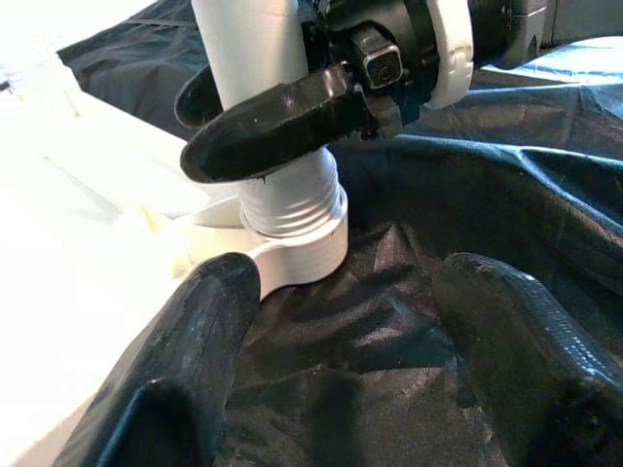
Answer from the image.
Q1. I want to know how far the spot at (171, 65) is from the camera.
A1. 408 mm

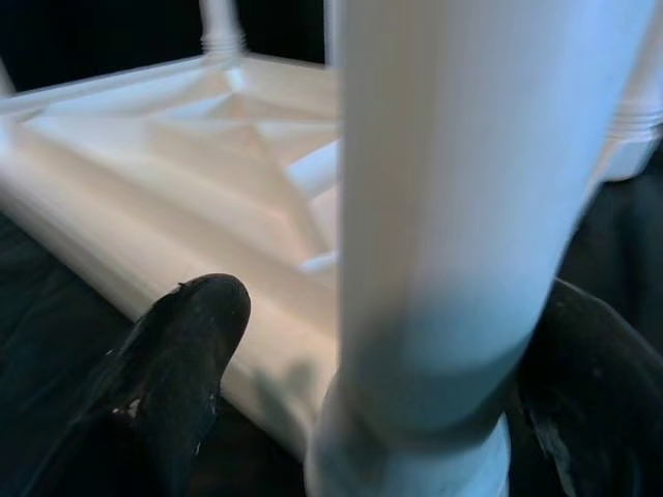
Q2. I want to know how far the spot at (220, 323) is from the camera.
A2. 83 mm

